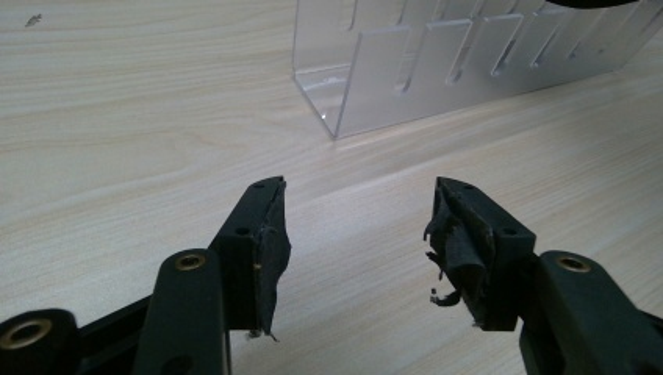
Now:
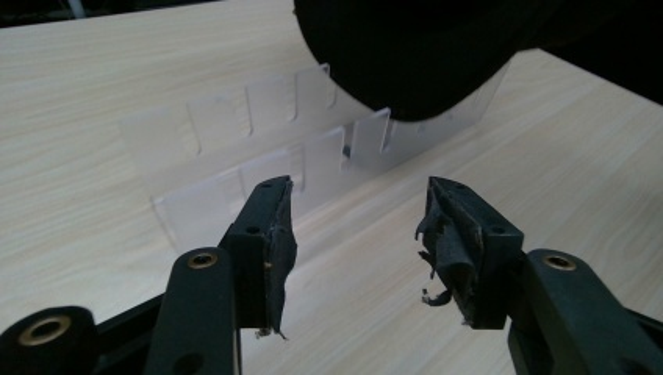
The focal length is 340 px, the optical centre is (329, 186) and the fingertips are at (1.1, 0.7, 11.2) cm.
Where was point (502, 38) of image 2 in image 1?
out of view
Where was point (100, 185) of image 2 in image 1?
[243, 51]
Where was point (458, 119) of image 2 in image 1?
[607, 55]
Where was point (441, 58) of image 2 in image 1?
out of view
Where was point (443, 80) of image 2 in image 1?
out of view
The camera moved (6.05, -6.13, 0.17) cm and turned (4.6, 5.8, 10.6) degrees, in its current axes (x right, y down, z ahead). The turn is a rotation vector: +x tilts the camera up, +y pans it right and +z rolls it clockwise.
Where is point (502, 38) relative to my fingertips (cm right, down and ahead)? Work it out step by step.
Same point in image 1: out of view, so can't triangulate
Depth: about 16.1 cm
Right of the camera = (x - centre x) * depth / focal length = (502 - 329) * 16.1 / 340 = 8.2 cm
Down from the camera = (y - centre y) * depth / focal length = (38 - 186) * 16.1 / 340 = -7.0 cm
Offset = (right, down, depth) - fingertips = (8.2, -7.0, 16.1) - (1.1, 0.7, 11.2) = (7.1, -7.7, 4.9) cm
If I closed now, would that point be between the fingertips? no
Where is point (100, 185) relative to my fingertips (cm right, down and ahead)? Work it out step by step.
Same point in image 1: (243, 51)
Lens distortion: small
With the camera's turn undone = (243, 51) rotated by (-4.6, -5.8, -10.6) degrees = (187, 99)
Disparity in x = 187 - 100 = 87 px
Pixels from centre = 187 - 329 = -142 px
Depth = (focal length * move right - pixels from centre * move ahead) / disparity = (340 * 6.05 - (-142) * 0.17) / 87 = (2057 - (-24.14)) / 87 = 2081.14 / 87 = 23.9 cm
Right of the camera: about -16.3 cm
Down from the camera: about -0.1 cm
Offset = (right, down, depth) - fingertips = (-16.3, -0.1, 23.9) - (1.1, 0.7, 11.2) = (-17.4, -0.8, 12.7) cm
If I closed now, would that point be between the fingertips? no
